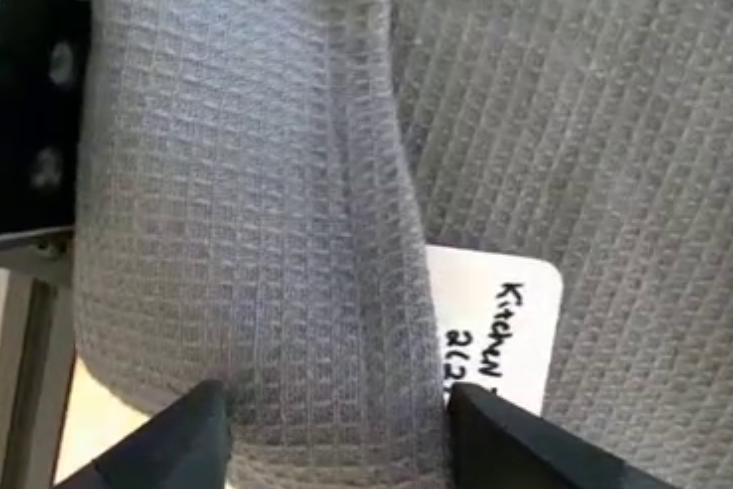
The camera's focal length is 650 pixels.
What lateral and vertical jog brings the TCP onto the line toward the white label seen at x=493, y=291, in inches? 1.1 right, then 0.6 up
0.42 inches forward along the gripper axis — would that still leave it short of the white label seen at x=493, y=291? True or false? True
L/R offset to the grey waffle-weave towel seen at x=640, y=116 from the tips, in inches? 2.2 right
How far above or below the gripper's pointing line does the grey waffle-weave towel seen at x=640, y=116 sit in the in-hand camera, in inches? 1.9 up
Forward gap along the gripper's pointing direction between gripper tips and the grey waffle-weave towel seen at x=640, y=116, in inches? 1.3
